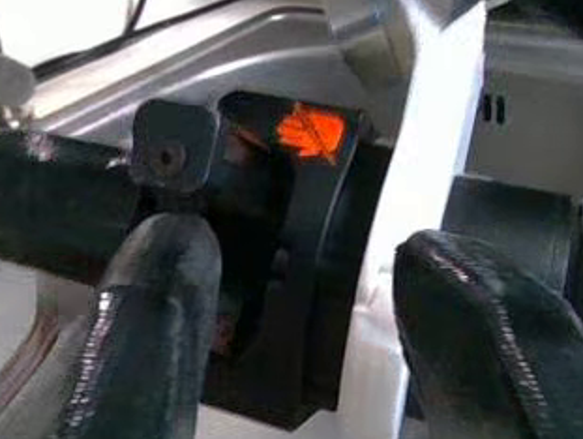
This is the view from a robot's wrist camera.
* **closer to viewer pixel [143, 428] vs pixel [388, 415]:** Pixel [143, 428]
* **pixel [403, 333] camera depth:** 99 mm
* **further back: pixel [370, 263] or pixel [409, 239]:** Pixel [370, 263]
* **camera range to pixel [370, 314]:** 116 mm
* **distance from pixel [370, 314] to pixel [409, 239]:** 22 mm
